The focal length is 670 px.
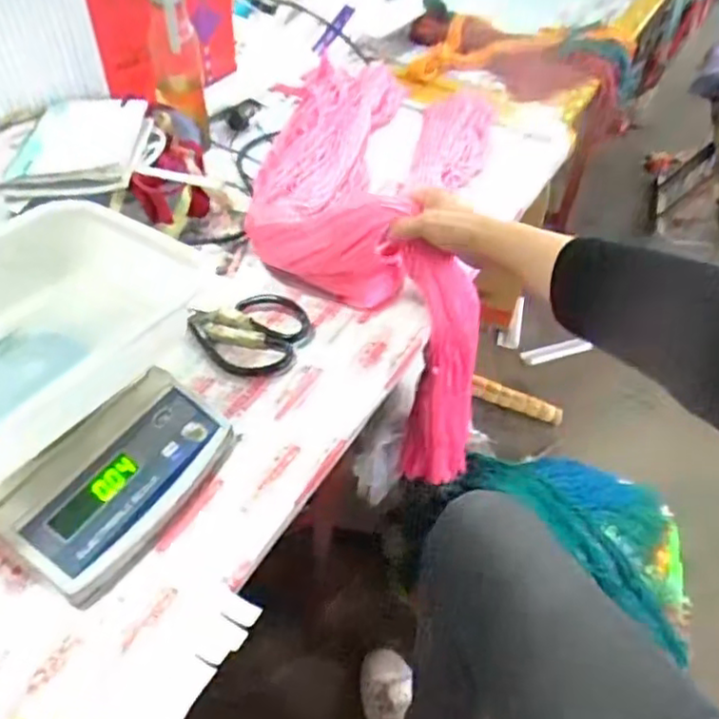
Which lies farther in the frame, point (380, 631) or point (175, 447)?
point (380, 631)

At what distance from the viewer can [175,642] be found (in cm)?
48.3

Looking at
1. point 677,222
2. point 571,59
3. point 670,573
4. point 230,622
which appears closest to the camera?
point 230,622

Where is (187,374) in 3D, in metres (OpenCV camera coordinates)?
(-0.172, 0.015, 0.670)

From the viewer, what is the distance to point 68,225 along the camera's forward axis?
2.026 ft

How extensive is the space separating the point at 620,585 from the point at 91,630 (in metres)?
0.77

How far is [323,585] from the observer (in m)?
1.11

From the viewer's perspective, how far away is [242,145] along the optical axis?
1011 mm

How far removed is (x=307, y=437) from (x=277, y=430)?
0.095 feet

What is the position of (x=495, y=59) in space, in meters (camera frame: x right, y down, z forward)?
(0.261, -0.574, 1.277)

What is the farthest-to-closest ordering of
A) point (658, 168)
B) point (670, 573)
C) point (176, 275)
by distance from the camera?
point (658, 168) → point (670, 573) → point (176, 275)

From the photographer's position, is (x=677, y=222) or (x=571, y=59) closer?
(x=571, y=59)

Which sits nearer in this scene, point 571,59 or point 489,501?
point 489,501

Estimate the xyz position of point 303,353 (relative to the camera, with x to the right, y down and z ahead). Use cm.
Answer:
(-5.8, -0.6, 69.0)

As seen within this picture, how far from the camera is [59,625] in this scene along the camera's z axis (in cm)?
48.7

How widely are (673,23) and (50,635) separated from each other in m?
2.60

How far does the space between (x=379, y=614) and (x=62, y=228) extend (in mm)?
803

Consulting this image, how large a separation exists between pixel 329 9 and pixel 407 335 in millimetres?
940

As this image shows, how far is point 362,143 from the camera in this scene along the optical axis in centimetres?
102.2

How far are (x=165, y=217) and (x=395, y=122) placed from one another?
46.8 centimetres

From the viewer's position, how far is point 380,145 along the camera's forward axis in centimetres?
102.9

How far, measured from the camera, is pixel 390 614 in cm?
111.9

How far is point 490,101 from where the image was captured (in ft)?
3.92
